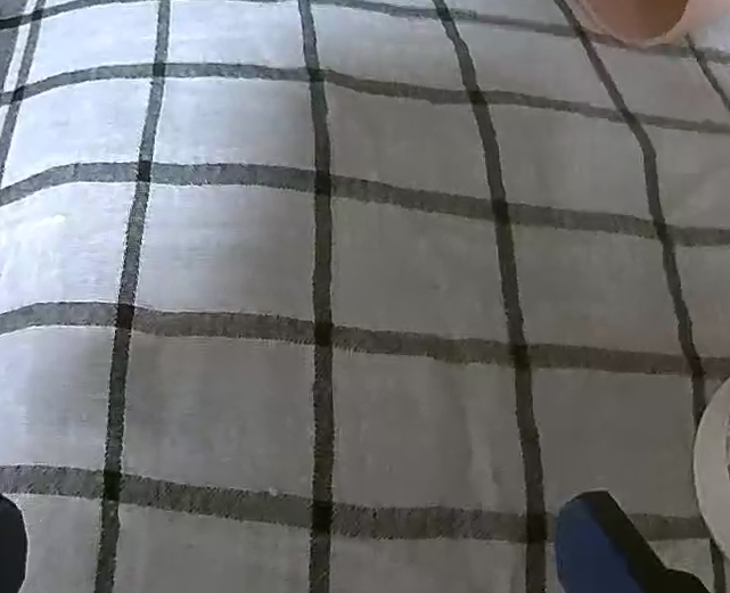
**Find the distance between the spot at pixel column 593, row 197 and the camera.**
238 mm.

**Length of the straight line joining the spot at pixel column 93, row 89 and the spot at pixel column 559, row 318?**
192 mm.

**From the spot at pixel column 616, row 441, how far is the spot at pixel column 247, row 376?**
112 mm.

